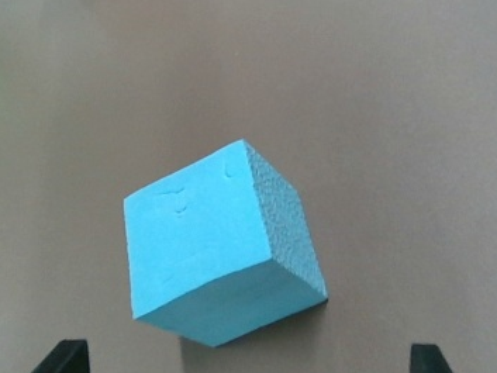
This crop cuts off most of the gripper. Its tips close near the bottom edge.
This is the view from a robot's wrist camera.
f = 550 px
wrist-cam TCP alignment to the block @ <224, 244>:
left: 14 mm / up: 21 mm
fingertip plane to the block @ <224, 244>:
49 mm
